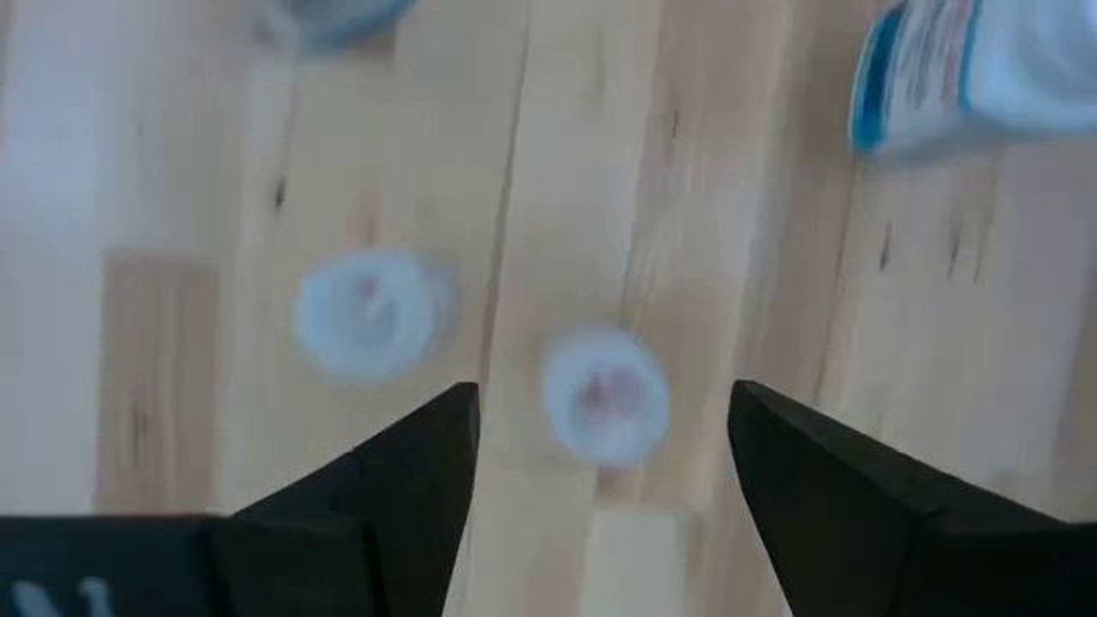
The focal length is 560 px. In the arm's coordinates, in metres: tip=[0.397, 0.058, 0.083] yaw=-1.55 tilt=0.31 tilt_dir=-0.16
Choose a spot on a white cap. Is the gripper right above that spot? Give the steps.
White cap: at (607, 393)
Where the gripper would land: (587, 384)
Offset right in the picture ~ 0.005 m
Offset up in the picture ~ -0.002 m
Picture right, in the arm's axes = (cos(yaw), sin(yaw)) = (cos(-1.55), sin(-1.55)) = (0.021, -1.000)
Picture up, in the arm's axes = (-sin(yaw), cos(yaw)) = (1.000, 0.021)
Move = offset right * picture right + offset up * picture up = 0.005 * (0.021, -1.000) + (-0.002) * (1.000, 0.021) = (-0.002, -0.005) m
New position = tip + move = (0.397, 0.058) + (-0.002, -0.005) = (0.395, 0.053) m
Distance to move = sqrt((-0.002)**2 + (-0.005)**2) = 0.005 m
Lined up (within 0.02 m)? 0.005 < 0.02, so yes
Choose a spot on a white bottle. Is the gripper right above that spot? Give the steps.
White bottle: at (977, 74)
Where the gripper would land: (587, 384)
Offset right in the picture ~ 0.098 m
Offset up in the picture ~ 0.076 m
Picture right, in the arm's axes = (cos(yaw), sin(yaw)) = (cos(-1.55), sin(-1.55)) = (0.021, -1.000)
Picture up, in the arm's axes = (-sin(yaw), cos(yaw)) = (1.000, 0.021)
Move = offset right * picture right + offset up * picture up = 0.098 * (0.021, -1.000) + 0.076 * (1.000, 0.021) = (0.078, -0.096) m
New position = tip + move = (0.397, 0.058) + (0.078, -0.096) = (0.475, -0.038) m
Distance to move = sqrt(0.078**2 + (-0.096)**2) = 0.124 m
Lined up (within 0.02 m)? 0.124 >= 0.02, so no
